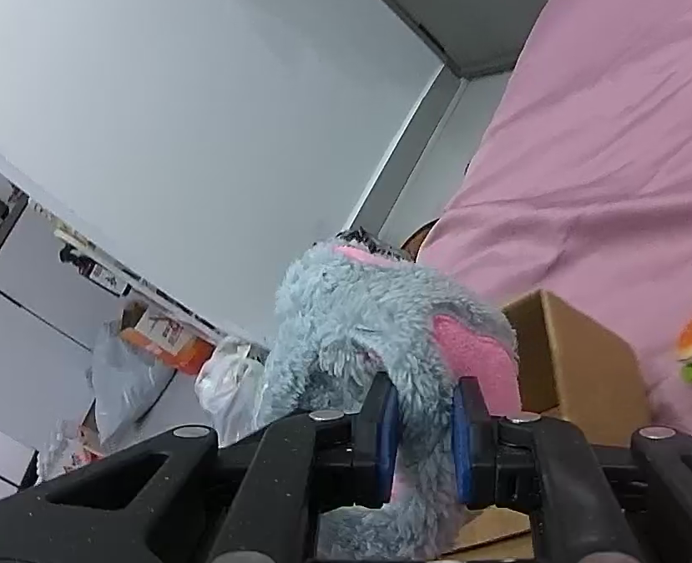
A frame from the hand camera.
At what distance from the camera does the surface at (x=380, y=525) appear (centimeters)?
13.7 centimeters

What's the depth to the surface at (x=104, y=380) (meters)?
2.084 meters

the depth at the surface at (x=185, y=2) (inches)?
51.1 inches

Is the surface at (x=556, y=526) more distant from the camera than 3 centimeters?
yes

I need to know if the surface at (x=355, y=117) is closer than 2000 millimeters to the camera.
yes

